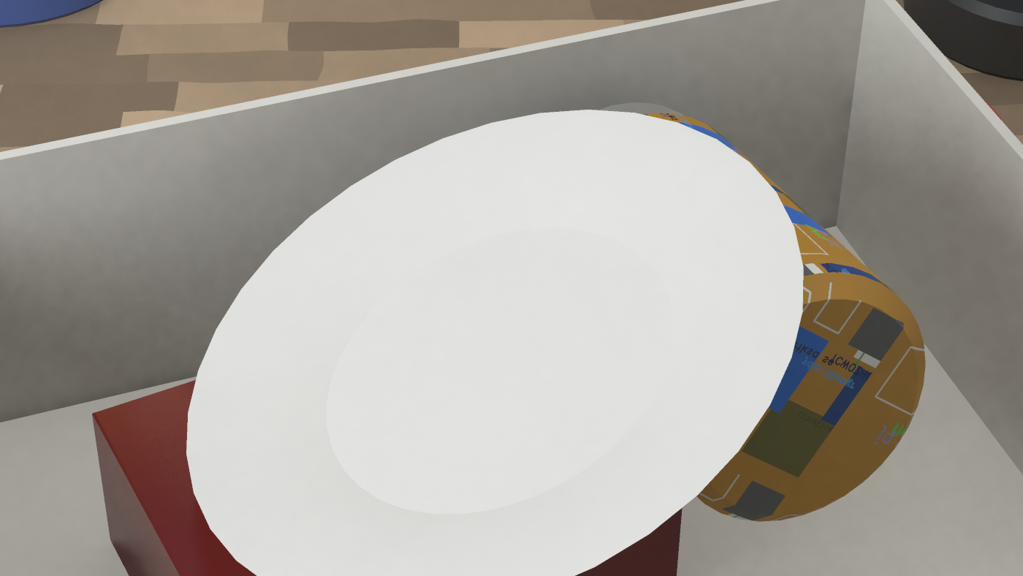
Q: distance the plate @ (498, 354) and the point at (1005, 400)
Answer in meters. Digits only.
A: 0.215
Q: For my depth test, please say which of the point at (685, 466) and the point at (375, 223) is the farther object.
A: point at (375, 223)
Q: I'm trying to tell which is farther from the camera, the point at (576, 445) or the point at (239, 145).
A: point at (239, 145)
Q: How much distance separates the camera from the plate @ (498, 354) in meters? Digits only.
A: 0.732
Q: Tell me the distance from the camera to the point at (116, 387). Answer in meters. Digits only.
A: 0.870
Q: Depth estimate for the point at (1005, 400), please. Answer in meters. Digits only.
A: 0.845
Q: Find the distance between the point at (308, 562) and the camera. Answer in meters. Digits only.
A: 0.689
